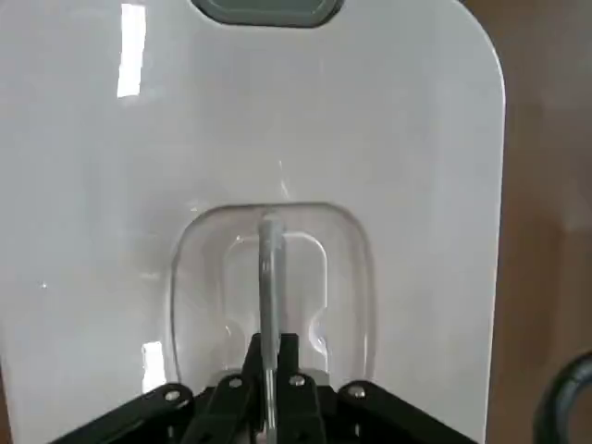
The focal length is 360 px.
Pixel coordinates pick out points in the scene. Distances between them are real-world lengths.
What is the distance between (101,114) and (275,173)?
0.073 m

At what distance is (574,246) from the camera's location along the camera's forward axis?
419mm

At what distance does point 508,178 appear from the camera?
1.298ft

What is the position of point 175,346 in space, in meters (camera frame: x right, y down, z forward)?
(-0.055, 0.055, 0.161)

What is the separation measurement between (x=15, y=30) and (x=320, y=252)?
14.7 cm

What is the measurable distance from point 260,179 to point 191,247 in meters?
0.043

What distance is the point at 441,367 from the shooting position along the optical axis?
0.190 meters

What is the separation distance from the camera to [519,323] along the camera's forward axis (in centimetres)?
42.6

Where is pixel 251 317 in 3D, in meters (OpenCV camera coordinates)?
(-0.021, 0.044, 0.166)

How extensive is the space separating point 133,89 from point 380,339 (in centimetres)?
16.0

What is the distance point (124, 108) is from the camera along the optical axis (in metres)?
0.141

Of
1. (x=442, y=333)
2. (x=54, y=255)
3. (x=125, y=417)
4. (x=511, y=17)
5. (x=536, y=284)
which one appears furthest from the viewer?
(x=536, y=284)

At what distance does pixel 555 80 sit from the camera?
1.262ft

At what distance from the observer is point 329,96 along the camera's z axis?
0.518 ft

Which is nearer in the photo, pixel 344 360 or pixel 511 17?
pixel 344 360

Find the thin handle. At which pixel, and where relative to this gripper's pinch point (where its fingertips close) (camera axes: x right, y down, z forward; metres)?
(269, 278), offset (-0.003, -0.031, -0.002)

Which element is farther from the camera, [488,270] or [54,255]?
[488,270]

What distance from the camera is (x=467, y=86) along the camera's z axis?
169 mm
